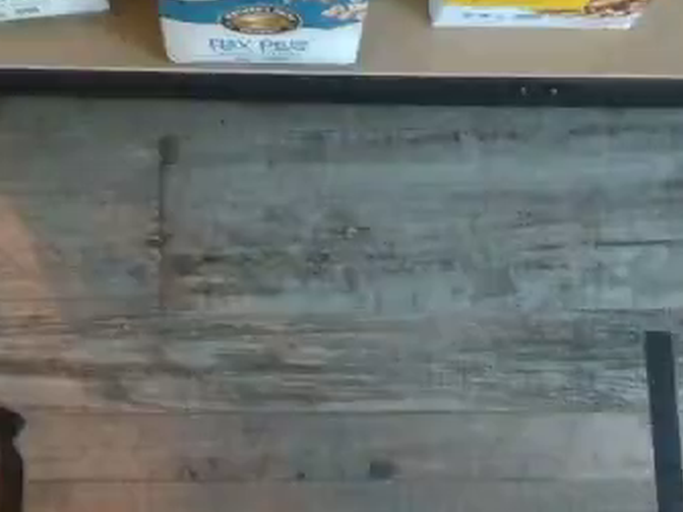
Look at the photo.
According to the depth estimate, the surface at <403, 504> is 85.6cm from the camera.
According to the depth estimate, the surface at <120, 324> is 86.4cm from the camera.
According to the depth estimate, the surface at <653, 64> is 84.1cm from the camera.
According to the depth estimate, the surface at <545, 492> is 86.3cm from the camera.
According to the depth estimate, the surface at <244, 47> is 77.7cm from the camera.
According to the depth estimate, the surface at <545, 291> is 88.6cm from the camera.
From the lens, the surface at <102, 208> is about 87.7cm away.
